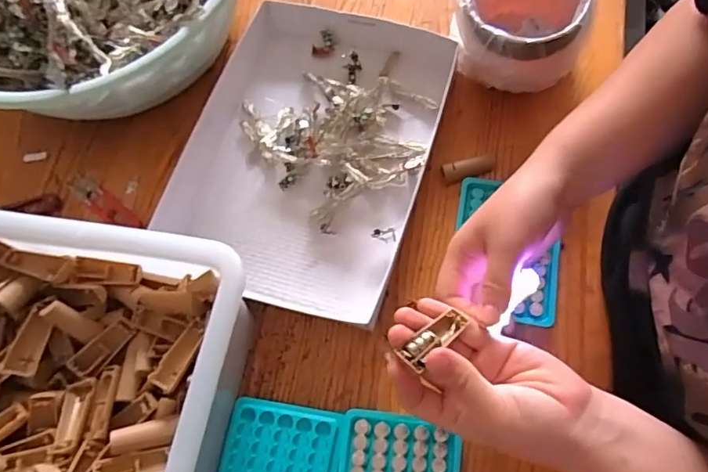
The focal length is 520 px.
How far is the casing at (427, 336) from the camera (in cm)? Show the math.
Edges: (404, 364), (460, 311)
Real span ~ 4.7 cm
Apparent span = sqrt((460 - 404)**2 + (364 - 311)**2) = 77 px
Depth = focal length * real span / apparent span = 520 * 4.7 / 77 = 31.7 cm
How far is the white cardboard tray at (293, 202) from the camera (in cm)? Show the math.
Edges: (348, 14), (253, 301)
Real span ~ 29.0 cm
Apparent span = sqrt((348 - 253)**2 + (301 - 14)**2) = 302 px
Depth = focal length * real span / apparent span = 520 * 29.0 / 302 = 49.9 cm
